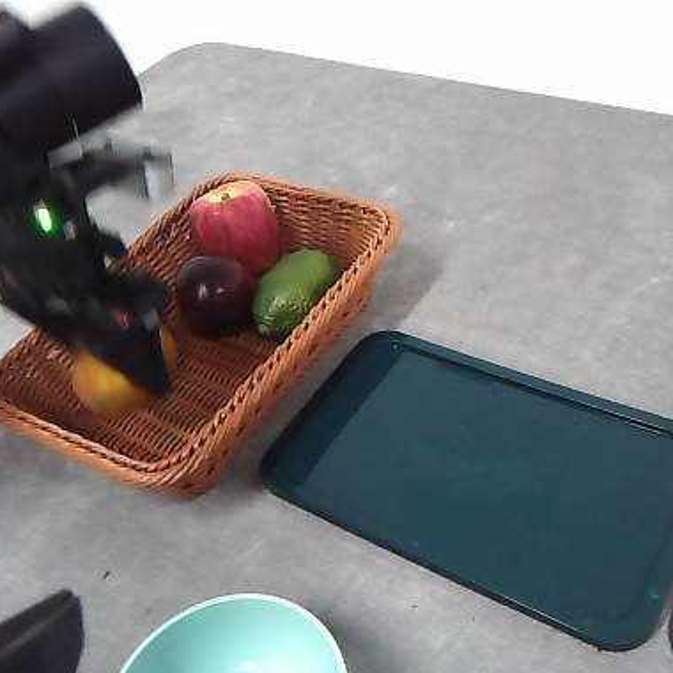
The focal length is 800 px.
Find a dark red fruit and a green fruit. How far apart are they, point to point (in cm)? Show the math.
Dark red fruit: at (215, 289), depth ≈ 57.9 cm
Green fruit: at (294, 289), depth ≈ 57.2 cm
Difference across the image ≈ 5.8 cm
Depth difference = 57.9 - 57.2 = 0.7 cm
Distance = √(difference across the image² + depth difference²) = √(5.8² + 0.7²) = 5.8 cm
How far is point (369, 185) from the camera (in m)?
0.75
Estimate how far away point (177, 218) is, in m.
0.65
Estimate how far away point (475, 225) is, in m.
0.69
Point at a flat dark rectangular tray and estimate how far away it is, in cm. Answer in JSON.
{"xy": [495, 484], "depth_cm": 50.4}
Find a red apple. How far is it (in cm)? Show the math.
Position in the image: (239, 220)
Edge pixels: (199, 251), (275, 213)
Size in pixels = √((275 - 199)² + (251 - 213)²) = 85 px
Real size ≈ 6.8 cm
Distance = focal length · real size / size in pixels = 800 · 6.8 / 85 = 64.0 cm
